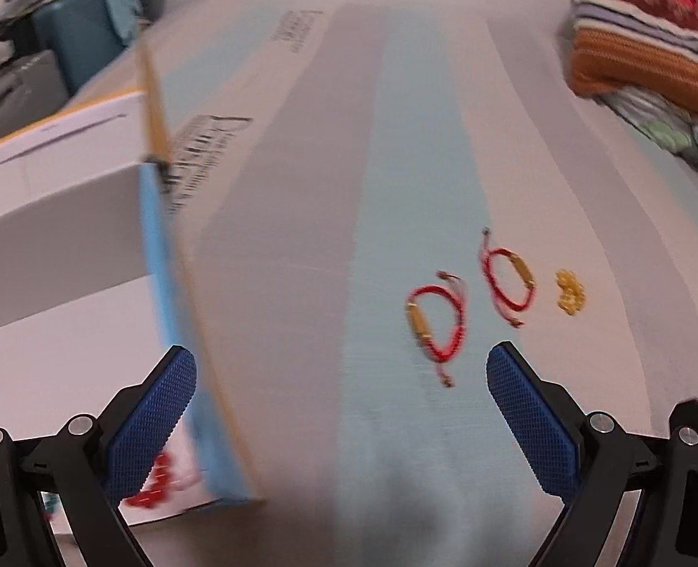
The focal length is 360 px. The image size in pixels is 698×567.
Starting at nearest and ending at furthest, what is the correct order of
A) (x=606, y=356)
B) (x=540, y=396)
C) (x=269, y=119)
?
(x=540, y=396) < (x=606, y=356) < (x=269, y=119)

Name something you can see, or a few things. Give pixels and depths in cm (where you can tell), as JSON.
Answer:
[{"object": "white box", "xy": [47, 324], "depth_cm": 26.3}, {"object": "red bead bracelet", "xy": [152, 482]}]

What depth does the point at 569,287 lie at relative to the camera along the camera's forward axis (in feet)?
1.04

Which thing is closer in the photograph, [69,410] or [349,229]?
[69,410]

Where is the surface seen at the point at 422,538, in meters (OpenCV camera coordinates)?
(0.051, 0.176, 0.200)

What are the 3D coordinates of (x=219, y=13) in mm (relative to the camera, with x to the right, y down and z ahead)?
(-374, -771, 785)

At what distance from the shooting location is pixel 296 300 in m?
0.30

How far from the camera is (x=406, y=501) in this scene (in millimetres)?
216

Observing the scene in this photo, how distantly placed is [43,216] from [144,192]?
0.10 meters

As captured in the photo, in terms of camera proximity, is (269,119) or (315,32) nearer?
(269,119)

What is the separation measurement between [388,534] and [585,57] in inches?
37.28

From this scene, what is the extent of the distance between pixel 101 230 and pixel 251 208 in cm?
16.3

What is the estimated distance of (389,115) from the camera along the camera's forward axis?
513 mm

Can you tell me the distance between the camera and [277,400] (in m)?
0.25

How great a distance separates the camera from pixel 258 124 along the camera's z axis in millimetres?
483

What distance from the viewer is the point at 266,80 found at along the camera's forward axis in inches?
22.97

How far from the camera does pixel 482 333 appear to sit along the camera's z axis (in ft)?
0.95

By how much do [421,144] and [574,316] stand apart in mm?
301
